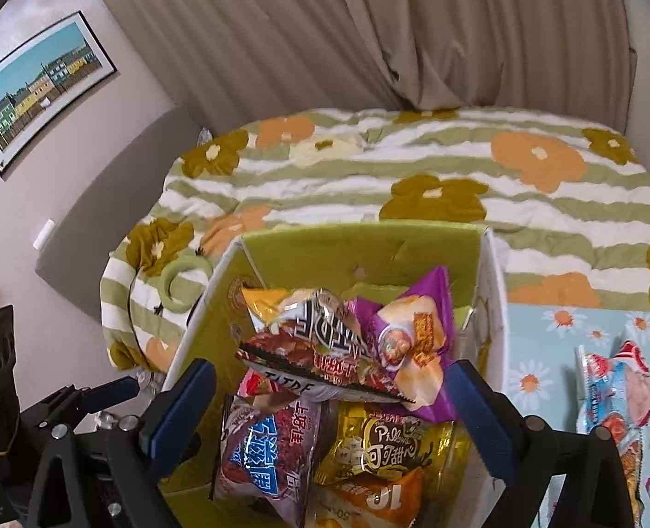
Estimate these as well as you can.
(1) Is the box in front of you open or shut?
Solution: Open
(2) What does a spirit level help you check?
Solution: Whether a surface is level
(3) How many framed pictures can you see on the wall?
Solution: There is one framed picture on the wall.
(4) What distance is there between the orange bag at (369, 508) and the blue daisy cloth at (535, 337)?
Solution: 24.0 centimeters
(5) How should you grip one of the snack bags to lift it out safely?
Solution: Gently, without crushing the contents
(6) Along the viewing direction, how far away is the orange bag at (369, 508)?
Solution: 13.5 centimeters
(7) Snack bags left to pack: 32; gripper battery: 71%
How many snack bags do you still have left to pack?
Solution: There are 32 snack bags left to pack.
